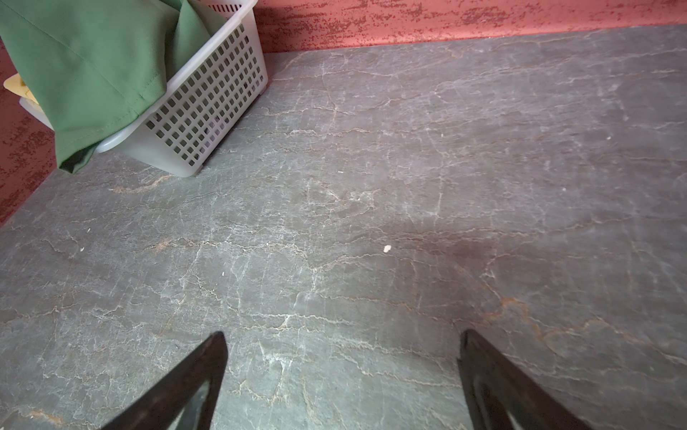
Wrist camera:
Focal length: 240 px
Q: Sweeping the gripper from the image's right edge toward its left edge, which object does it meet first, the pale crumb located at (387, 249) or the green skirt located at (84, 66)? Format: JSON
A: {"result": "the pale crumb"}
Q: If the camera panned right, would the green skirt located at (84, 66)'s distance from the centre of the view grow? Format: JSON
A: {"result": "yes"}
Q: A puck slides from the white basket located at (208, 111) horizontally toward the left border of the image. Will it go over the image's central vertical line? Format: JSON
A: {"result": "no"}
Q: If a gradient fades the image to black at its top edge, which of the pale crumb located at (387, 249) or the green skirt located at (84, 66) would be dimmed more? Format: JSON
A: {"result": "the green skirt"}
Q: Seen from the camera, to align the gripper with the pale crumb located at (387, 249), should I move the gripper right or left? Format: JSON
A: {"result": "right"}
